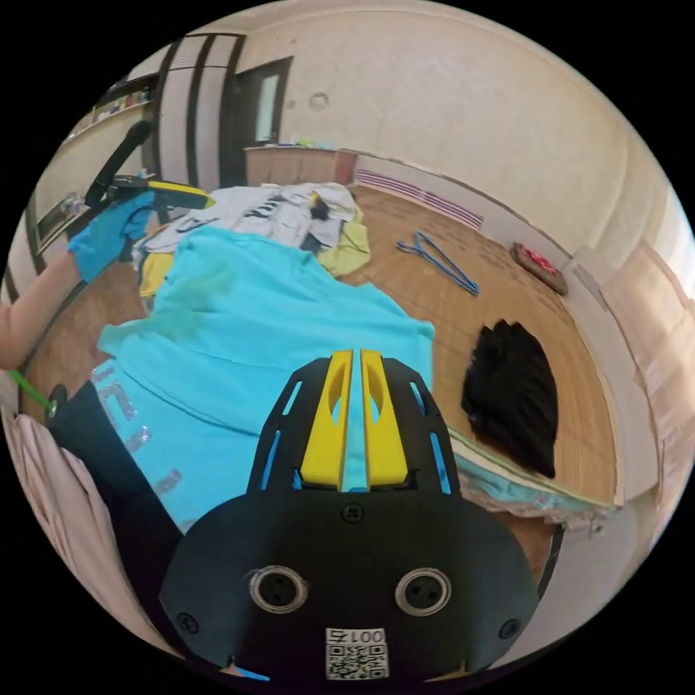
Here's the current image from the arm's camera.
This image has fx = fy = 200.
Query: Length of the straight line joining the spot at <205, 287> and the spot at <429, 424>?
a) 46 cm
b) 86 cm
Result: a
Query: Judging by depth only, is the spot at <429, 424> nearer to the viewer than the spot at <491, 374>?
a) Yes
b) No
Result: a
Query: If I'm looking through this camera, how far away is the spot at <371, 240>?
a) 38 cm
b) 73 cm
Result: b
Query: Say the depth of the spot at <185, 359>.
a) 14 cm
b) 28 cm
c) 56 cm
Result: b
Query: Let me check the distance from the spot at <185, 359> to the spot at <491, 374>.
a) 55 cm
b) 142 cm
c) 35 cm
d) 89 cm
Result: a
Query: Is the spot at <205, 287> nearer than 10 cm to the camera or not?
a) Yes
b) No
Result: b
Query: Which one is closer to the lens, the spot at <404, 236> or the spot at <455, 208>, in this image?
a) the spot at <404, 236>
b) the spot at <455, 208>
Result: a
